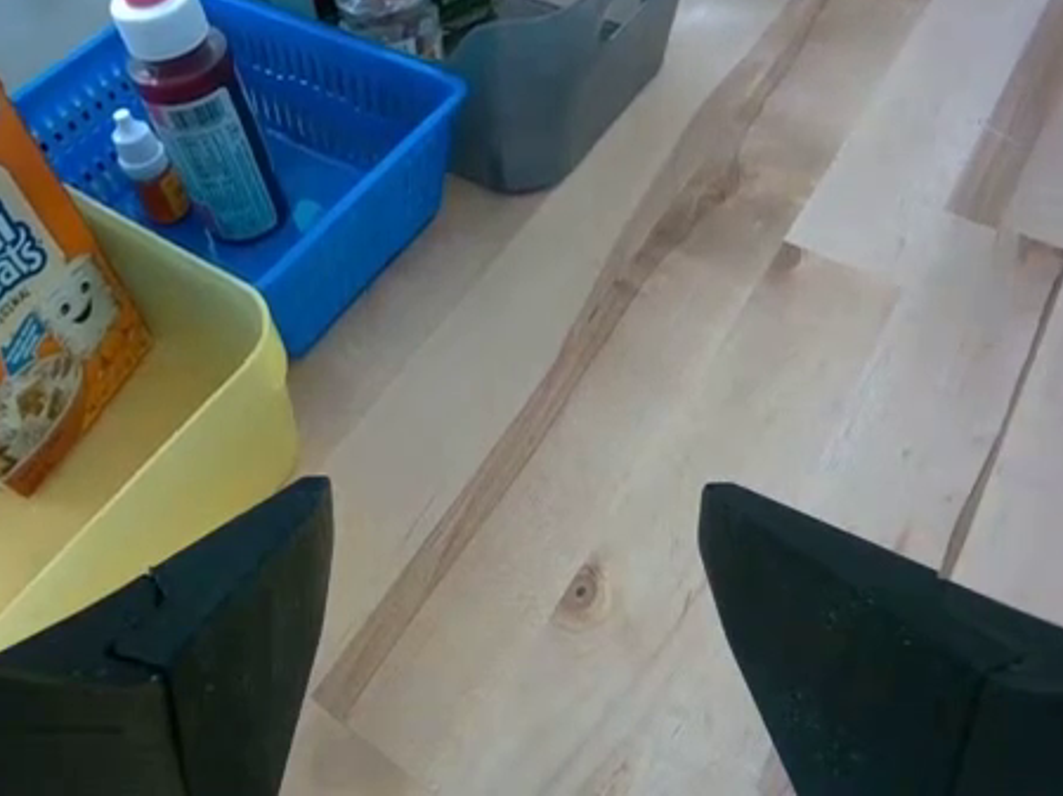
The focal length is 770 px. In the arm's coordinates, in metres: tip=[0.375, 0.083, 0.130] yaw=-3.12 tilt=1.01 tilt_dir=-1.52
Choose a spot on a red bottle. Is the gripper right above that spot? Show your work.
Red bottle: pixel (187, 88)
Where the gripper would land: (511, 723)
Offset right in the image ~ -0.097 m
Offset up in the image ~ 0.177 m
Image right, in the arm's axes = (cos(yaw), sin(yaw)) = (cos(-3.12), sin(-3.12)) = (-1.000, -0.022)
Image up, in the arm's axes = (-sin(yaw), cos(yaw)) = (0.022, -1.000)
Move = offset right * image right + offset up * image up = -0.097 * (-1.000, -0.022) + 0.177 * (0.022, -1.000) = (0.101, -0.175) m
Goal = tip + move = (0.375, 0.083) + (0.101, -0.175) = (0.476, -0.092) m
Length of the move = sqrt(0.101**2 + (-0.175)**2) = 0.202 m
Lined up (within 0.02 m)? 0.202 >= 0.02, so no
